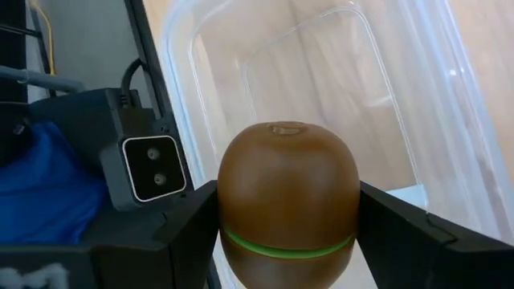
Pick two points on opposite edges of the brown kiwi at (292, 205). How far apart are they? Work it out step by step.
Physical size ≈ 4.7 cm
Edge pixels: (219, 205), (358, 205)
Apparent size = 358 - 219 = 139 px
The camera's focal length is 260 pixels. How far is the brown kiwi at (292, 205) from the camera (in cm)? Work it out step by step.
Distance from the camera = focal length * physical size / apparent size = 260 * 4.7 / 139 = 8.8 cm
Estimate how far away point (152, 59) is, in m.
0.210
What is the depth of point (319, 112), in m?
0.159
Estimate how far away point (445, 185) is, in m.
0.134
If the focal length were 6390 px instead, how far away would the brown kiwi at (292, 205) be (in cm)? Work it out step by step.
Distance from the camera = focal length * physical size / apparent size = 6390 * 4.7 / 139 = 216.1 cm
